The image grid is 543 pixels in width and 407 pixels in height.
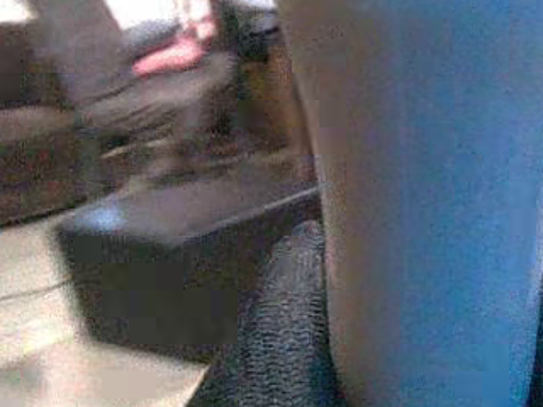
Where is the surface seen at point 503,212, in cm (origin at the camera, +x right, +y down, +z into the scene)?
(1.9, 0.1, 5.6)

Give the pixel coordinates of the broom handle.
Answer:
(435, 141)

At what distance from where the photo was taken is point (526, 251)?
0.184ft

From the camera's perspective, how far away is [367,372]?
0.063 metres

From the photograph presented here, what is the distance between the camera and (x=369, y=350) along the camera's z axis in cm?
6.3

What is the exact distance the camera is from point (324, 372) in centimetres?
6.5

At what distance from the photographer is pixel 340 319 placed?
6.5 cm

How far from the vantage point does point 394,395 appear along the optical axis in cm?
6.2

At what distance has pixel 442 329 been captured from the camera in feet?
0.188

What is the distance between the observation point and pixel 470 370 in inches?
2.29

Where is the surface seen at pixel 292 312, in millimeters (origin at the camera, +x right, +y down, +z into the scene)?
(2, 12, 74)
